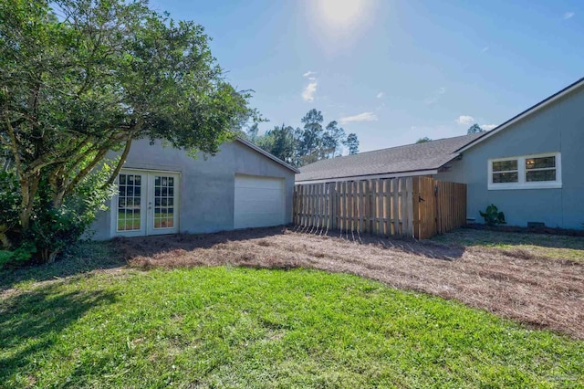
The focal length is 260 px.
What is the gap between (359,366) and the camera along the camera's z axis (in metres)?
2.09

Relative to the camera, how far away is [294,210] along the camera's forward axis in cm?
1210

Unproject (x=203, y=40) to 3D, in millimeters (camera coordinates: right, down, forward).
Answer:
(-1506, -2602, 4398)

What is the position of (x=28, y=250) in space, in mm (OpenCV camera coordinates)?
(-4811, 1026, 4750)

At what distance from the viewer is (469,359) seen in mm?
2170

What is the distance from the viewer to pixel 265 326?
275cm

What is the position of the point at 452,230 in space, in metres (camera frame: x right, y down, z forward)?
(5.88, 1.32, 9.54)

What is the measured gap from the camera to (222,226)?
32.9 ft

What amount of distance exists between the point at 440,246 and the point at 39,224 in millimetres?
8896

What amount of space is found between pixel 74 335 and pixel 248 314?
171cm

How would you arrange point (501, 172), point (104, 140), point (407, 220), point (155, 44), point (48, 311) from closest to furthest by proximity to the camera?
1. point (48, 311)
2. point (155, 44)
3. point (104, 140)
4. point (407, 220)
5. point (501, 172)

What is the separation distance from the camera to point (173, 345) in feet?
7.89

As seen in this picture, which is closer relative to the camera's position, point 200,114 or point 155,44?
point 155,44

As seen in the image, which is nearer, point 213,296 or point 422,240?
point 213,296

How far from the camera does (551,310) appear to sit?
3.03 metres

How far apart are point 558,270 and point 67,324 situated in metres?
7.42

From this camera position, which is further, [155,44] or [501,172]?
[501,172]

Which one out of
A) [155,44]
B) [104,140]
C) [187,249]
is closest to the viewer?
[155,44]

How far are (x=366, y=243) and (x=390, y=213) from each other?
1.73 meters

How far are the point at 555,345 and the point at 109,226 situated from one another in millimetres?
9397

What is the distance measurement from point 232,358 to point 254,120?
472 cm

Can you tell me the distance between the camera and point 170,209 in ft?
29.4

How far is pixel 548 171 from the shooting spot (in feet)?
30.3
